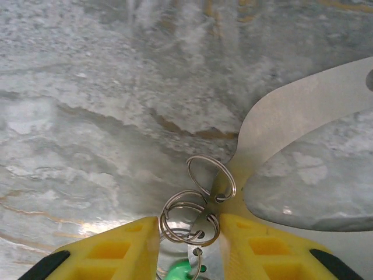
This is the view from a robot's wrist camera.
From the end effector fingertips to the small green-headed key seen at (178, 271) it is 3.3 cm.
